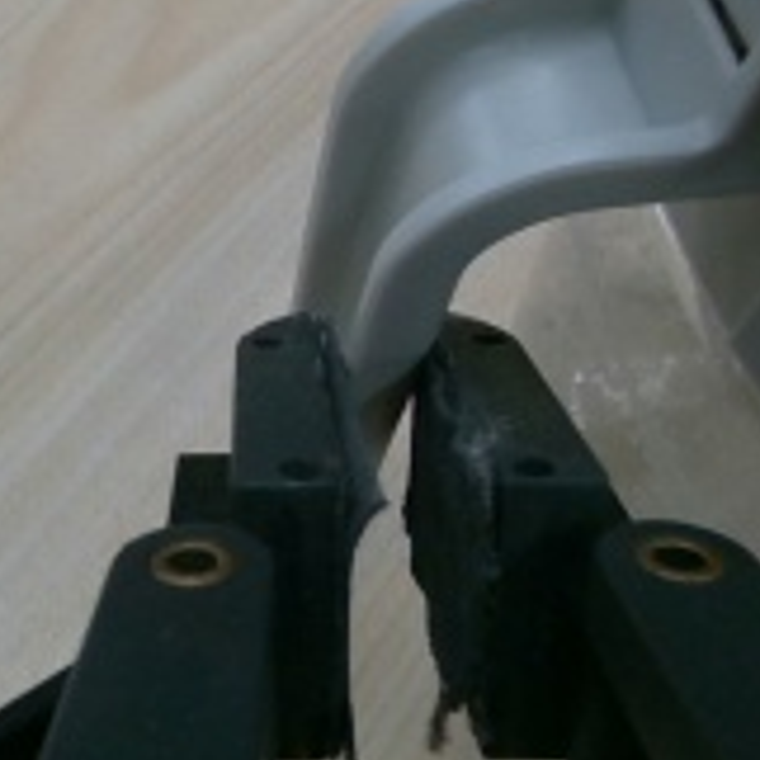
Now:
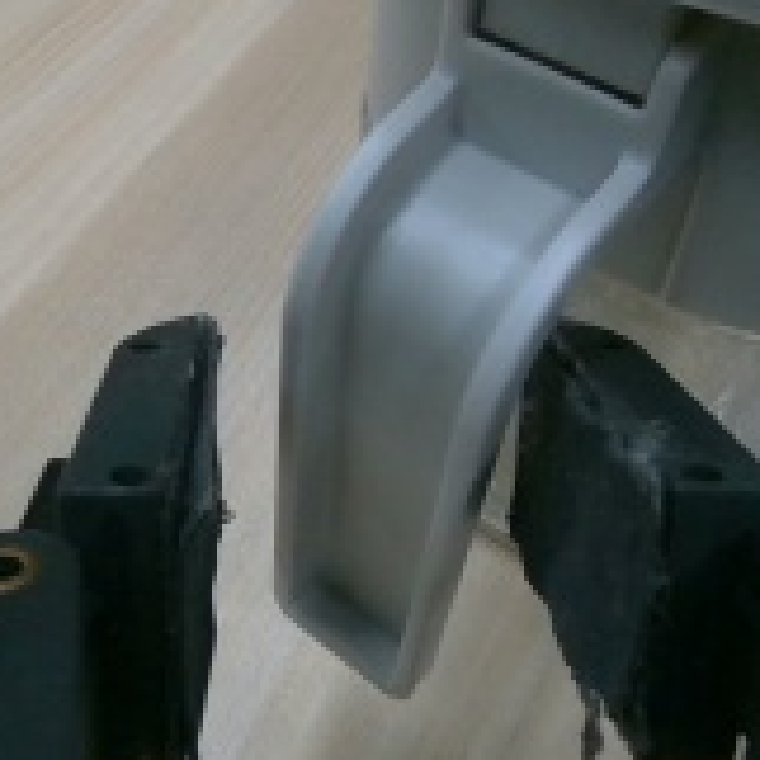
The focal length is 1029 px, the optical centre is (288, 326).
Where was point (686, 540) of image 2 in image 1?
on the gripper
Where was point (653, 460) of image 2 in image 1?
on the gripper
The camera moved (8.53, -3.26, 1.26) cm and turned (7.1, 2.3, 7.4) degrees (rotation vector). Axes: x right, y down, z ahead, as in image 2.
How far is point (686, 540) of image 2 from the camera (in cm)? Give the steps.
Same point in image 1: it moves with the camera, so can't triangulate
Depth: about 7.3 cm
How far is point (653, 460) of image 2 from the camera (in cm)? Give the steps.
Same point in image 1: it moves with the camera, so can't triangulate
Depth: about 7.6 cm
